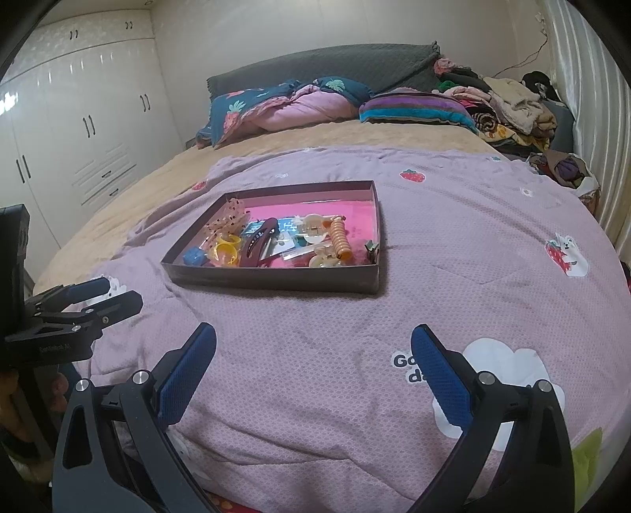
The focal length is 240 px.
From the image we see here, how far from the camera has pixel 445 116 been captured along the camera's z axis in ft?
3.07

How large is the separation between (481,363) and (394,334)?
3.66 inches

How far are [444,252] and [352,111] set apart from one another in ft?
4.12

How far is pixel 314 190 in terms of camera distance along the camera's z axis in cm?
43.9

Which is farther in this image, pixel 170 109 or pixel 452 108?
pixel 170 109

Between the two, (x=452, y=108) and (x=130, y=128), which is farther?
(x=130, y=128)

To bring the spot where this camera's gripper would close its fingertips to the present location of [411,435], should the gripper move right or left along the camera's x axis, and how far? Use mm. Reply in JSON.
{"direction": "right", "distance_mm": 75}

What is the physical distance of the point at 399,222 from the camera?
0.35 m

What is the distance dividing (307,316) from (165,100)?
10.519 ft

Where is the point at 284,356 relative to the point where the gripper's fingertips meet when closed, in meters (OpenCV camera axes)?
(-0.029, 0.057, 0.091)

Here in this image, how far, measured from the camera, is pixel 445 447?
4.91 inches

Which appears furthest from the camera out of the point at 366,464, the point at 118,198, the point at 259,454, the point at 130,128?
the point at 130,128

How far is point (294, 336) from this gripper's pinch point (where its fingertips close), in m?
0.12

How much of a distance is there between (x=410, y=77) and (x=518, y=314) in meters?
2.10

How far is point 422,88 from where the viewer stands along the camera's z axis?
4.894ft

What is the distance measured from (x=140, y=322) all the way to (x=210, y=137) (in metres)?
1.52

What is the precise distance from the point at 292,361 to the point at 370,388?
7.8cm

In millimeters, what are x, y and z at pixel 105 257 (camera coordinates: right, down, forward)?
(-561, -6, 472)

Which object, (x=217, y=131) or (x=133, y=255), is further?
(x=217, y=131)

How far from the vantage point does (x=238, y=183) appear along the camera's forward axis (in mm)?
590

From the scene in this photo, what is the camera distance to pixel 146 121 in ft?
6.14

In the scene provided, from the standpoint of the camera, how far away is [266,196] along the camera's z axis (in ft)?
1.52

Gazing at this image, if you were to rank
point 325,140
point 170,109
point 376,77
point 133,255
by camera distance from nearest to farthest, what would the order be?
point 133,255, point 325,140, point 376,77, point 170,109

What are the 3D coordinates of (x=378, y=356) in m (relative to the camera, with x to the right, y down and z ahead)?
(0.059, 0.088, 0.202)

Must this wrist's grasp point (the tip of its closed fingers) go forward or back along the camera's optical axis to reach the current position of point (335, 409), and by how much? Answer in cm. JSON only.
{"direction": "forward", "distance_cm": 4.1}

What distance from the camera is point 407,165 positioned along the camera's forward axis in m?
0.54

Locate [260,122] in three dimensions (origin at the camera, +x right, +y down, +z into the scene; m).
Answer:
(-0.308, -0.799, 1.238)
